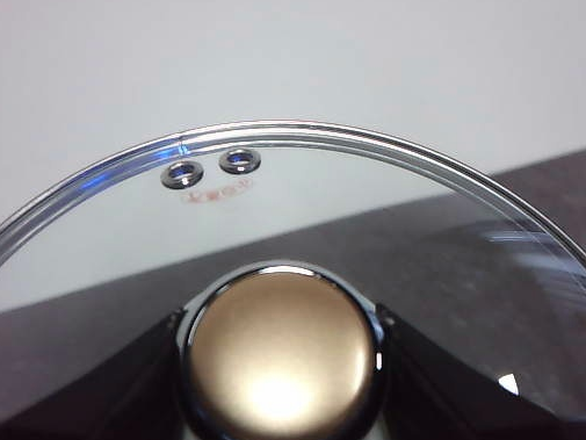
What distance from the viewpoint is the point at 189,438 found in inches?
4.30

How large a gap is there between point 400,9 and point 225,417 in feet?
2.816

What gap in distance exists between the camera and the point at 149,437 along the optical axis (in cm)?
9.8

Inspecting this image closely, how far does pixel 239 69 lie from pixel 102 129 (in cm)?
22.1

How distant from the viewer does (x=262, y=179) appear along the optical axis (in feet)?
2.863

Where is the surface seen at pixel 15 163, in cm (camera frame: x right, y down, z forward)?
(-39.4, -8.1, 74.3)

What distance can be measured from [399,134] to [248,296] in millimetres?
888

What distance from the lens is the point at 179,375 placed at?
0.328ft

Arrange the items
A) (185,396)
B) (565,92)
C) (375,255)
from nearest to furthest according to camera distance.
(185,396), (375,255), (565,92)

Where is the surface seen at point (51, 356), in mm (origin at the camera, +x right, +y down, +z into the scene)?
(-326, 185, 709)

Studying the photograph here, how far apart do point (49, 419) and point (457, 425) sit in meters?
0.062

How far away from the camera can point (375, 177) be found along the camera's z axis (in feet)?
3.119

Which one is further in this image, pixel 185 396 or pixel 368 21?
pixel 368 21

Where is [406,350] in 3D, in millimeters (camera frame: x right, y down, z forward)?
(23, 26, 105)

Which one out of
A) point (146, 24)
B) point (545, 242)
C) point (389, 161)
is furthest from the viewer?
point (146, 24)

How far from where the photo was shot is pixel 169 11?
0.716 meters

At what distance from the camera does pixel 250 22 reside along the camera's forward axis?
0.766m

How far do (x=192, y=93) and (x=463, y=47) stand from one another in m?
0.477

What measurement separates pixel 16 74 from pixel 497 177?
866mm

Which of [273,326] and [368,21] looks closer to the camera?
[273,326]

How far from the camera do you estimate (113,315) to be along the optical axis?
0.786 metres

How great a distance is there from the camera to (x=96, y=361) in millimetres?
686

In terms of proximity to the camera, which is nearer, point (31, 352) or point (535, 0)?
point (31, 352)
